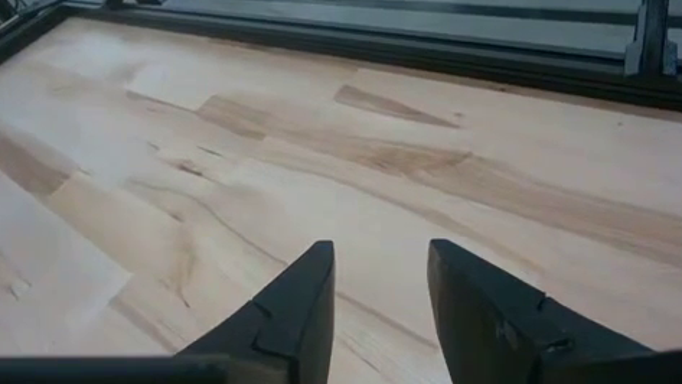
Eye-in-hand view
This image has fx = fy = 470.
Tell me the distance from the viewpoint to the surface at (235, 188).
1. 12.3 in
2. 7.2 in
1.

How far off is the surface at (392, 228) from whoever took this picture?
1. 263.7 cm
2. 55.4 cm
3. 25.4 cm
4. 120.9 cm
3.

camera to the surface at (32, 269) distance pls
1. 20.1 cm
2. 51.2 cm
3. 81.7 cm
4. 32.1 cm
4.

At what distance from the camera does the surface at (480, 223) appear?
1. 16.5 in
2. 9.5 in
2.

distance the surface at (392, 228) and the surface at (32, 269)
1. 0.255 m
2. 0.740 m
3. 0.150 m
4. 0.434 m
1.

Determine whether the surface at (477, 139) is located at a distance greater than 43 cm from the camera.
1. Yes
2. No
2.

